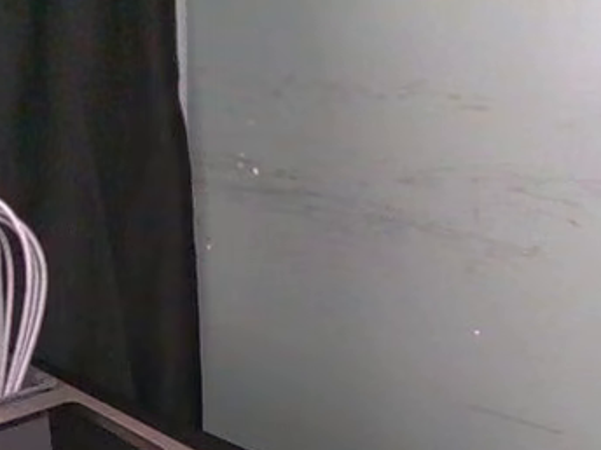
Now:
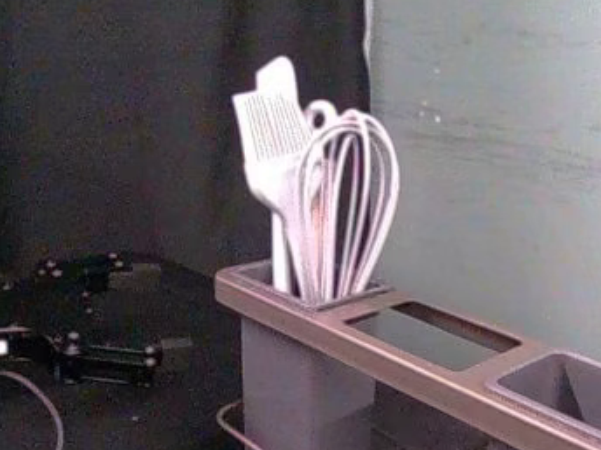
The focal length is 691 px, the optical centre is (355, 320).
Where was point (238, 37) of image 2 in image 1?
[35, 87]
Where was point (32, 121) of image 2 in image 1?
out of view
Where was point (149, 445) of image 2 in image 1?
out of view
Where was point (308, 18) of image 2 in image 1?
[116, 67]
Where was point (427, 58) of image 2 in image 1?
[242, 109]
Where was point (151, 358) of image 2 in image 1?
out of view
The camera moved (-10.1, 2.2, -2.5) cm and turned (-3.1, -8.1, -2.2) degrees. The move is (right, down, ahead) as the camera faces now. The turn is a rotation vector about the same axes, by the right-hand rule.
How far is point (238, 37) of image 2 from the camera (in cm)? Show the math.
Match in image 1: (35, 87)
Lens distortion: small
With the camera's turn undone = (35, 87) rotated by (3.1, 8.1, 2.2) degrees = (151, 48)
Disparity in x = 151 - 238 = -87 px
Pixels from centre = 151 - 355 = -204 px
Depth = (focal length · move right - pixels from centre · move ahead) / disparity = (691 · (-10.1) - (-204) · (-2.5)) / (-87) = (-6979.1 - 510) / (-87) = -7489.1 / (-87) = 86.1 cm
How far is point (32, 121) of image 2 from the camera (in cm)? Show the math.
Match in image 1: out of view, so can't triangulate
Depth by eye ≈ 76.8 cm
